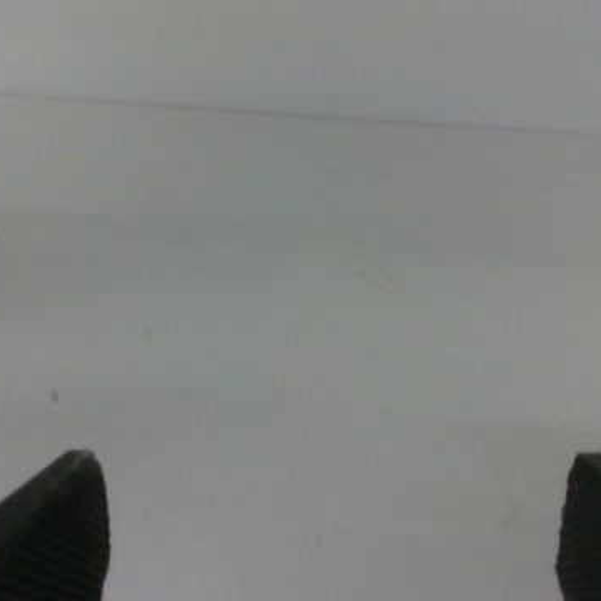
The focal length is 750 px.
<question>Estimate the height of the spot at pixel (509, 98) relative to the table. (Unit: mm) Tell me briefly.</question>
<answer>It's 28 mm up.</answer>
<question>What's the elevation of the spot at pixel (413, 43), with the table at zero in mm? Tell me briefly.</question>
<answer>Its height is 65 mm.</answer>
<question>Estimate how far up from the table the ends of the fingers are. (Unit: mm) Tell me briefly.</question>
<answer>The tips are 160 mm up.</answer>
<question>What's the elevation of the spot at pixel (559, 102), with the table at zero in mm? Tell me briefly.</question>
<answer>Its height is 27 mm.</answer>
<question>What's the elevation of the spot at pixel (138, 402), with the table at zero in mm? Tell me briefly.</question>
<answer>It's 0 mm up.</answer>
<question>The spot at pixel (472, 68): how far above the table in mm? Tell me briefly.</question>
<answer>It's 49 mm up.</answer>
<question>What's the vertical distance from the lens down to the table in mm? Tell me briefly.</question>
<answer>The camera is at 258 mm.</answer>
